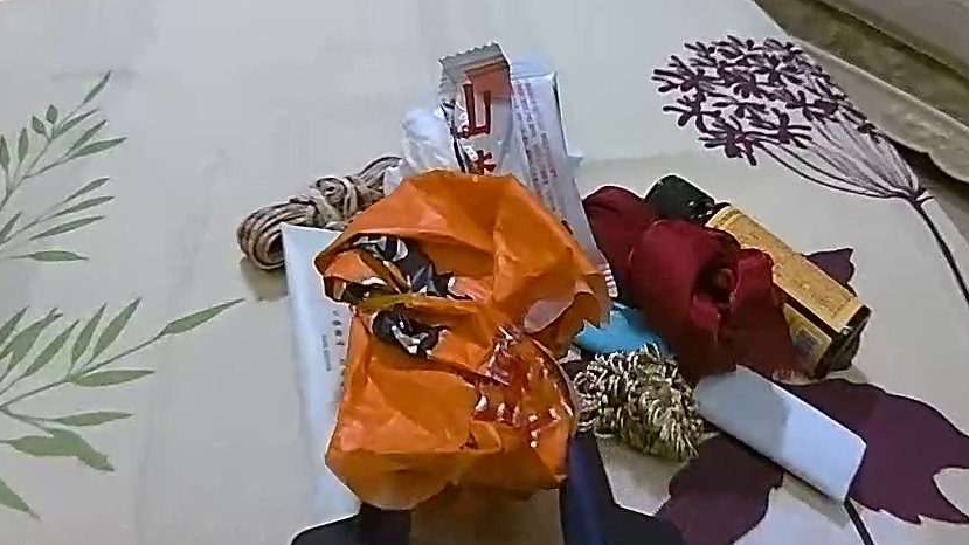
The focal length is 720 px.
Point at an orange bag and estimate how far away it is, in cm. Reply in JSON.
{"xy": [458, 340], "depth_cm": 11.2}
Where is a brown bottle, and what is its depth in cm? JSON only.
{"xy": [790, 274], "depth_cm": 17.5}
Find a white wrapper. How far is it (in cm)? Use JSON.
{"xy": [516, 128], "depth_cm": 17.8}
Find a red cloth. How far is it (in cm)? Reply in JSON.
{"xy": [692, 280], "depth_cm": 14.9}
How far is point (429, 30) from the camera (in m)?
0.293
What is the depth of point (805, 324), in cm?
16.8
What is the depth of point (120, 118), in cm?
23.5
